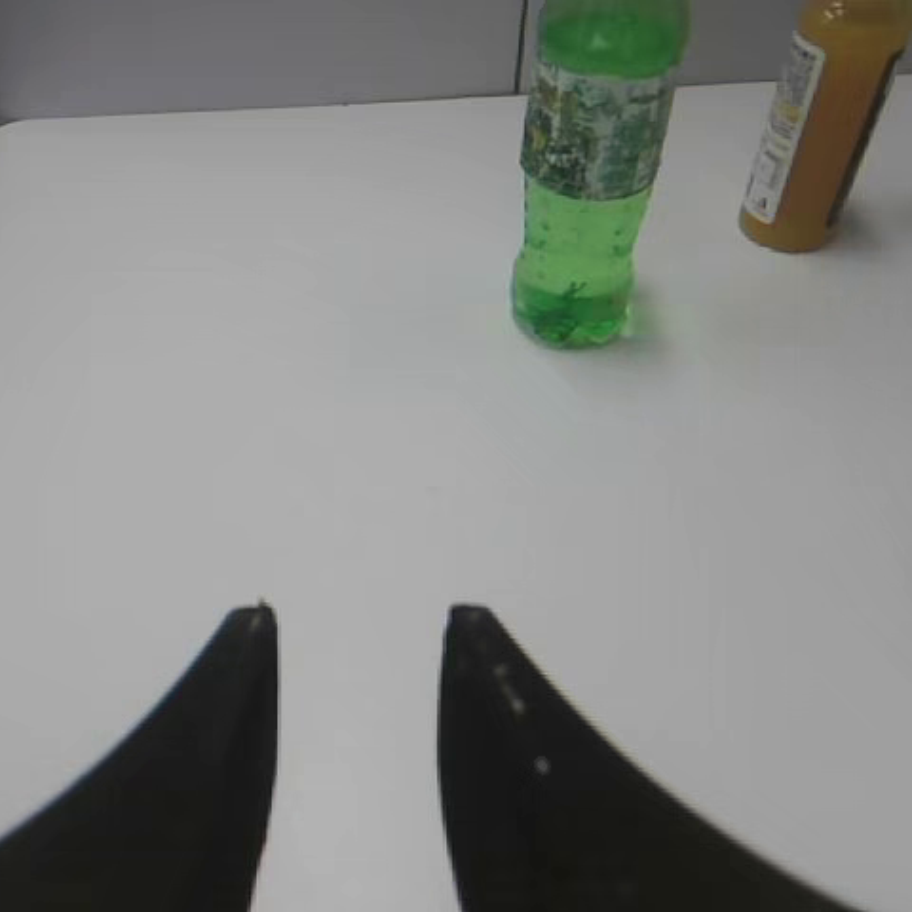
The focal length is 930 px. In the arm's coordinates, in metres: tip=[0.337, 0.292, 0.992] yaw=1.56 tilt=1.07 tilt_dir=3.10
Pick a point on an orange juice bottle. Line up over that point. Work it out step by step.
Orange juice bottle: at (835, 86)
Spot straight below the gripper: below the picture
Gap right in the picture ≈ 0.234 m
Gap up in the picture ≈ 0.363 m
Picture right, in the arm's axes = (cos(yaw), sin(yaw)) = (cos(1.56), sin(1.56)) = (0.011, 1.000)
Picture up, in the arm's axes = (-sin(yaw), cos(yaw)) = (-1.000, 0.011)
Move = gap right · picture right + gap up · picture up = 0.234 · (0.011, 1.000) + 0.363 · (-1.000, 0.011) = (-0.360, 0.238) m
New position = tip + move = (0.337, 0.292) + (-0.360, 0.238) = (-0.023, 0.530) m
Length of the move = √((-0.360)² + 0.238²) = 0.432 m
Lined up already (within 0.02 m)? 0.432 ≥ 0.02, so no
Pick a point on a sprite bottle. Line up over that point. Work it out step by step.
Sprite bottle: at (607, 52)
Spot straight below the gripper: below the picture
Gap right in the picture ≈ 0.101 m
Gap up in the picture ≈ 0.294 m
Picture right, in the arm's axes = (cos(yaw), sin(yaw)) = (cos(1.56), sin(1.56)) = (0.011, 1.000)
Picture up, in the arm's axes = (-sin(yaw), cos(yaw)) = (-1.000, 0.011)
Move = gap right · picture right + gap up · picture up = 0.101 · (0.011, 1.000) + 0.294 · (-1.000, 0.011) = (-0.293, 0.104) m
New position = tip + move = (0.337, 0.292) + (-0.293, 0.104) = (0.044, 0.396) m
Length of the move = √((-0.293)² + 0.104²) = 0.311 m
Lined up already (within 0.02 m)? 0.311 ≥ 0.02, so no
